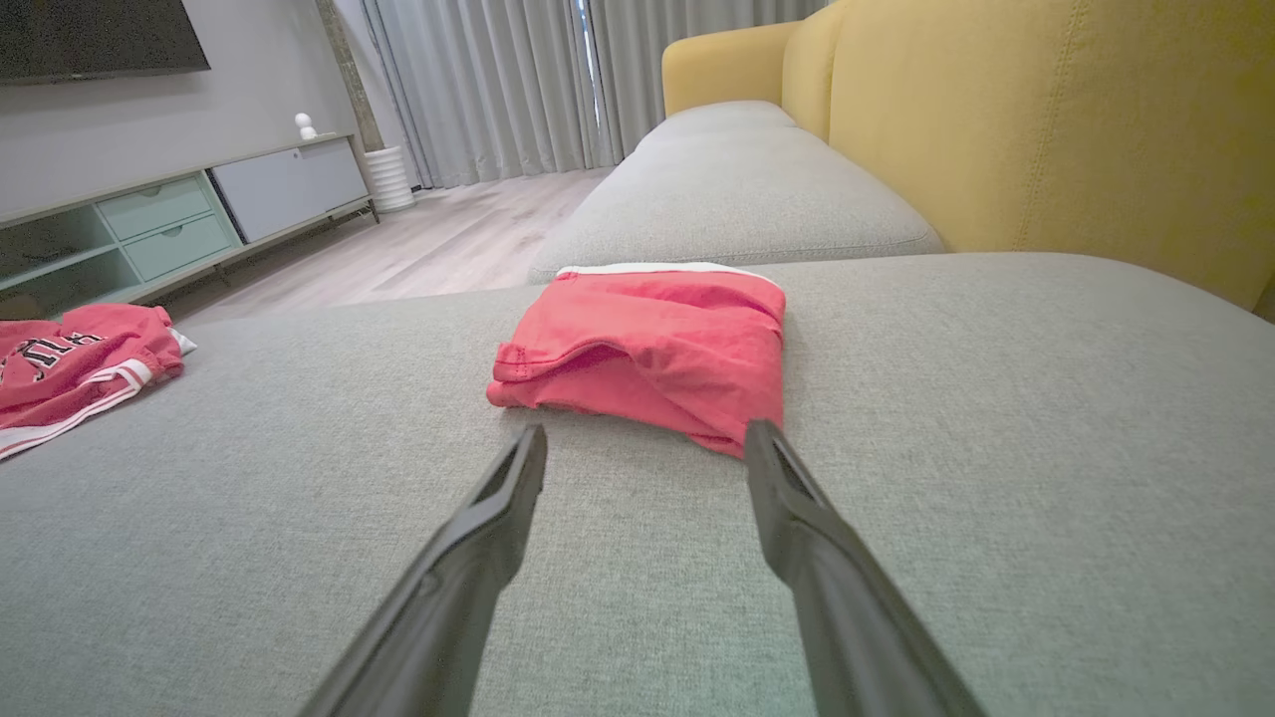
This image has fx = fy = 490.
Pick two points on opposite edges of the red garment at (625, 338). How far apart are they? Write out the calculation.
Physical size ≈ 14.4 cm
Edge pixels: (524, 317), (781, 372)
Size in the image = √((781 − 524)² + (372 − 317)²) = 263 px
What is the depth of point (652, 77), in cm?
325.2
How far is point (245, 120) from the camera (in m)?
2.42
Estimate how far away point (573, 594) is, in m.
0.18
